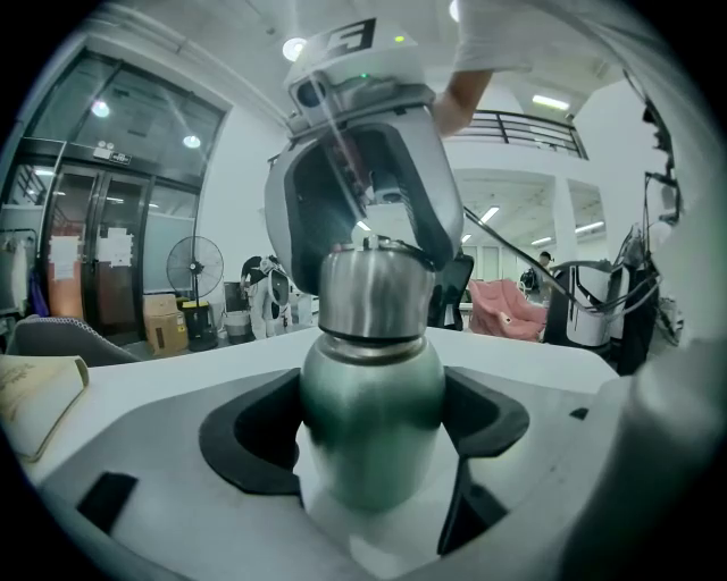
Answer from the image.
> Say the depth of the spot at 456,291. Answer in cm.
124.9 centimeters
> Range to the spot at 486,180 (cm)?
233.6 centimeters
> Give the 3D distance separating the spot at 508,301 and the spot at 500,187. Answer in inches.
92.8 inches
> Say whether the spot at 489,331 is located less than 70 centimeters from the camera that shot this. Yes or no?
no
